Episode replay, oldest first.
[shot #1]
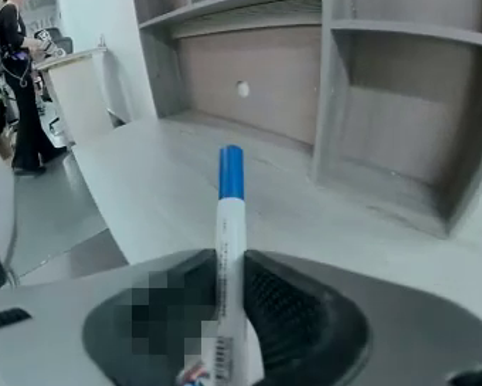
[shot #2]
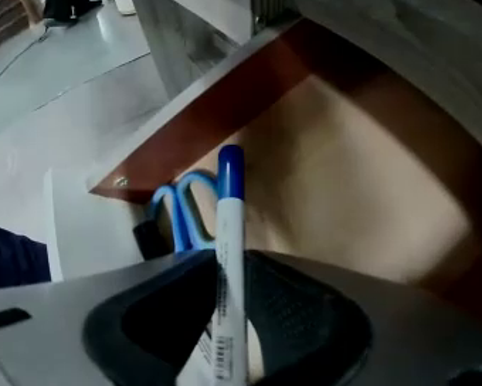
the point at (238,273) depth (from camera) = 11.1 cm
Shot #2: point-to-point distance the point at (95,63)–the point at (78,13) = 107.1 cm
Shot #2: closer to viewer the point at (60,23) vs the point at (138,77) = the point at (138,77)
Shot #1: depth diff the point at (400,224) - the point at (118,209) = -6.4 cm
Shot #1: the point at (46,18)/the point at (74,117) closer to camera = the point at (74,117)
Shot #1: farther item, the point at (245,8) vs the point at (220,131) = the point at (220,131)
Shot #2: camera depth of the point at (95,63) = 73.2 cm
